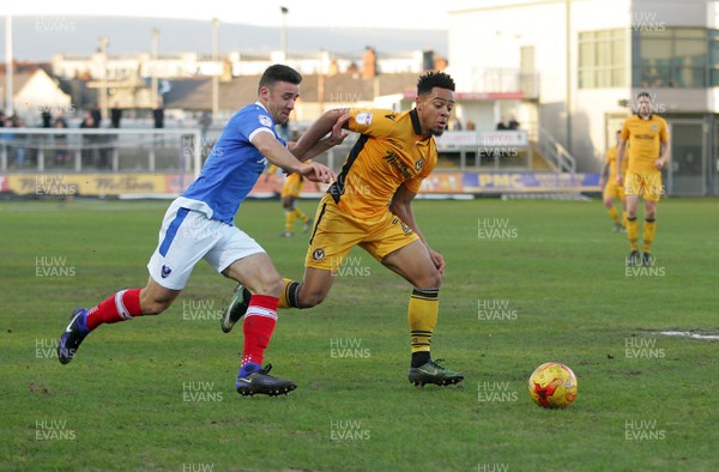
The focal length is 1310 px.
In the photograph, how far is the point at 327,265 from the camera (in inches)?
385

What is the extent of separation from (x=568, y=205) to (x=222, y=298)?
98.5 feet

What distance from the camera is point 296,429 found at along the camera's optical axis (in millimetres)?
7648

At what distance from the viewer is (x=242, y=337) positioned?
1207 centimetres

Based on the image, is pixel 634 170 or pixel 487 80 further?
pixel 487 80

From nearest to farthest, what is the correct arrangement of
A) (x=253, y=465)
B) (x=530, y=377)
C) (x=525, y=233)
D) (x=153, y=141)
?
(x=253, y=465)
(x=530, y=377)
(x=525, y=233)
(x=153, y=141)

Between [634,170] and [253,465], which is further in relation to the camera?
[634,170]

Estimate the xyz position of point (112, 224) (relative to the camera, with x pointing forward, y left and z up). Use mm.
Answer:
(32125, 6063, 279)

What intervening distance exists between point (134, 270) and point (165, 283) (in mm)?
10629

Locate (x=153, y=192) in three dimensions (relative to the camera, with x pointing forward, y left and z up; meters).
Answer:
(45.38, 7.11, 1.51)

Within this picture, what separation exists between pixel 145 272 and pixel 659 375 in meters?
10.8

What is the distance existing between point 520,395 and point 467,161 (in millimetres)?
46383

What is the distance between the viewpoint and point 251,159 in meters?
8.98

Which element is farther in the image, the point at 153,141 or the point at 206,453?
the point at 153,141

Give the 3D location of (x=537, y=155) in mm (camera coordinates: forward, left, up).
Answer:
(59406, -8063, 3665)

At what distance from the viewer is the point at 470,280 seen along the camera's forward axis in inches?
702

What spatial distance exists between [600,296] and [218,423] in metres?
8.56

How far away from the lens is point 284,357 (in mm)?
10633

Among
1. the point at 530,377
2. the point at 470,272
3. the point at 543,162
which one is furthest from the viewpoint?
the point at 543,162

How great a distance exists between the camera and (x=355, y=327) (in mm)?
12695

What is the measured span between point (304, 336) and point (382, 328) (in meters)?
0.88

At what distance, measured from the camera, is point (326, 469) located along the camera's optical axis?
6.66 meters

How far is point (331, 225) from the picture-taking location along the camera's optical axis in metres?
9.71
